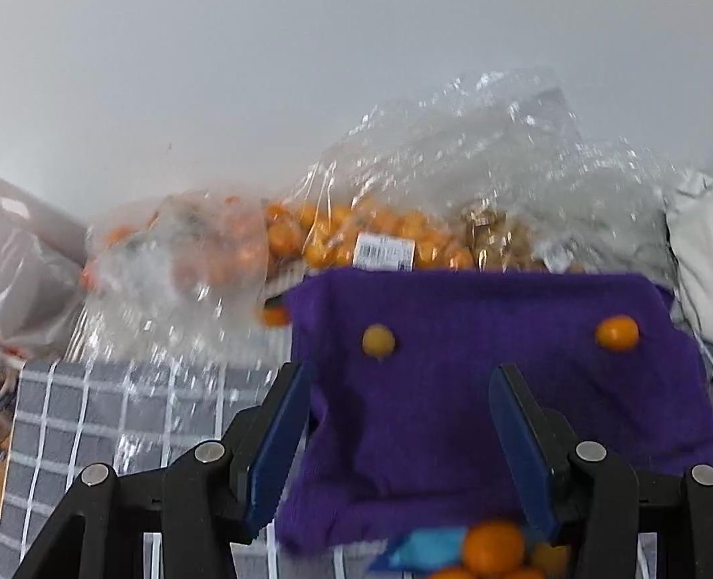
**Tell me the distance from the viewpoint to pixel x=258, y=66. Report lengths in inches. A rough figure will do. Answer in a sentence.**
It's 14 in away.

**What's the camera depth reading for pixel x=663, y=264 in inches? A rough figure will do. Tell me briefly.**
16 in from the camera.

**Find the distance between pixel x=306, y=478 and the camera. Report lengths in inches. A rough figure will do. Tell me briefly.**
Looks like 9 in.

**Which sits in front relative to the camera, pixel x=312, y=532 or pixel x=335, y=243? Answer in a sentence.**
I'd say pixel x=312, y=532.

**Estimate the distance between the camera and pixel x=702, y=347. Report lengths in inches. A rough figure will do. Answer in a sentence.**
It's roughly 12 in from the lens.

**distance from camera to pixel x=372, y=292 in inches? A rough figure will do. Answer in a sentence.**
It's roughly 14 in from the lens.

